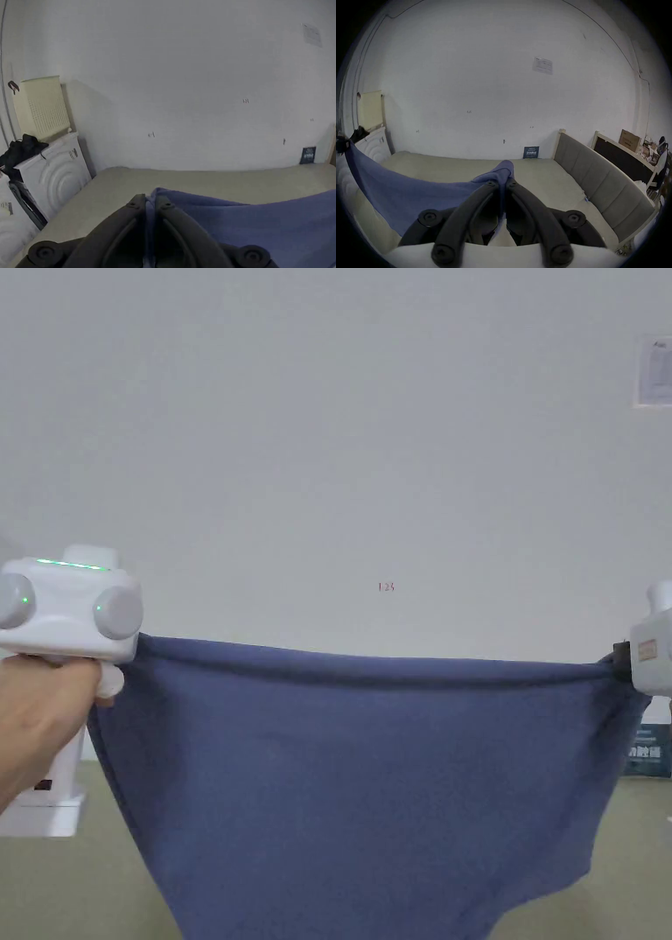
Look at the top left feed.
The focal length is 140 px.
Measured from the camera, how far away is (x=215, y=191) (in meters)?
0.761

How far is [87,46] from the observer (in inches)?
32.77

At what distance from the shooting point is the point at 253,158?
90.8 cm

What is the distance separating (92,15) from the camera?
0.732 meters

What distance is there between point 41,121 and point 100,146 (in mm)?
524

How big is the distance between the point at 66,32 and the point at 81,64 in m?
0.369

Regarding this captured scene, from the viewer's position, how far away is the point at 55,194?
2.290ft

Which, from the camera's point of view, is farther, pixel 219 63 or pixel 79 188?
pixel 79 188

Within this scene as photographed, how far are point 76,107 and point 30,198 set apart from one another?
80.6cm

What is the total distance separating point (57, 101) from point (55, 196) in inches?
28.32

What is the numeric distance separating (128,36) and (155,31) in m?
0.182

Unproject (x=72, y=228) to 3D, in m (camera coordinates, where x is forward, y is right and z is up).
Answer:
(0.519, -0.473, -0.492)

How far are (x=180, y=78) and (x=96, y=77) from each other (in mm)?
607

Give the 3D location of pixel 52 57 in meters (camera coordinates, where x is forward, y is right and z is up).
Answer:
(0.885, -1.014, 0.711)

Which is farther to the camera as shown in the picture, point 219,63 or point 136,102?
point 136,102

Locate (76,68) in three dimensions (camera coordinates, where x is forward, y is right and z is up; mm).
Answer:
(906, -703, 532)

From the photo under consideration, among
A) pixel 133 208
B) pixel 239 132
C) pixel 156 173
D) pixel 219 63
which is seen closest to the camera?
pixel 133 208

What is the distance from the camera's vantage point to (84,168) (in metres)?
1.028

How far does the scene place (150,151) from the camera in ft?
3.418

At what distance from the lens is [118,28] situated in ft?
2.496

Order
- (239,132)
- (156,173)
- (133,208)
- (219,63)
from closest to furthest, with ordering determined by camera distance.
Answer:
(133,208)
(219,63)
(239,132)
(156,173)

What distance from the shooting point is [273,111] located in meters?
0.780

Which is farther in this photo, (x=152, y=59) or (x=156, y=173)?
(x=156, y=173)
